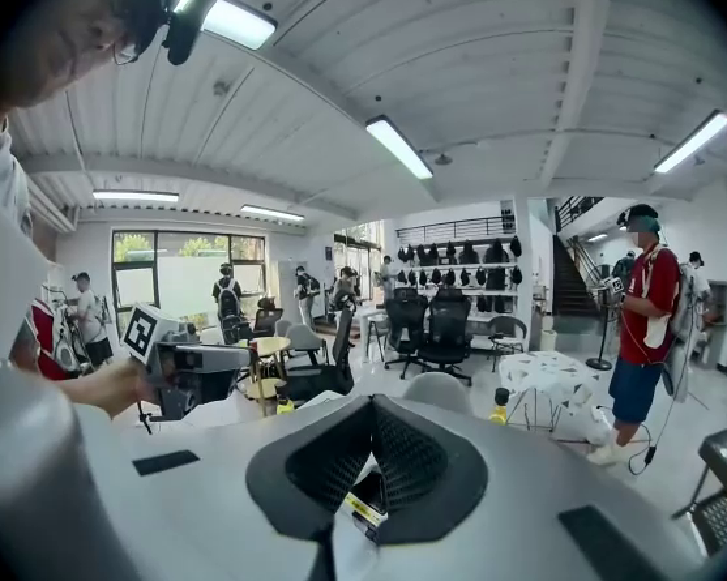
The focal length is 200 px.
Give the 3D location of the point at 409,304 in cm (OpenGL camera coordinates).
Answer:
(53.9, -16.8, -228.5)

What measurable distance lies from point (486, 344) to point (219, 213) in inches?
223.70

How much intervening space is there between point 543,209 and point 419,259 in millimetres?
5595

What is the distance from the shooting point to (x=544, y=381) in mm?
815

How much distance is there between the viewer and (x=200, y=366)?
0.182 metres

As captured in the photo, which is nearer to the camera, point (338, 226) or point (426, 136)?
point (426, 136)

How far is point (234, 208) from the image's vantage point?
11.529 feet

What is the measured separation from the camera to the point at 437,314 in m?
2.379

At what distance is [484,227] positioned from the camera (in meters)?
7.585

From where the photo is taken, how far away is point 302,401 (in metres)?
1.340

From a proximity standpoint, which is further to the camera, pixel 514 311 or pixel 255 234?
pixel 255 234

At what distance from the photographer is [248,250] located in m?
4.561

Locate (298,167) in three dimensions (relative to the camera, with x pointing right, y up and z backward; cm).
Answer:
(-91.8, 172.0, -247.9)

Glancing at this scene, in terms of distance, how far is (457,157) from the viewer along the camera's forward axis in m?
2.232

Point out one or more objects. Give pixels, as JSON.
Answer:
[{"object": "stove", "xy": [364, 504]}]

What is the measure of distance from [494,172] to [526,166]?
0.509 metres

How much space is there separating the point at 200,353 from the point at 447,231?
956.2 centimetres

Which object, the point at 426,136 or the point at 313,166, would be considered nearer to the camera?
the point at 426,136
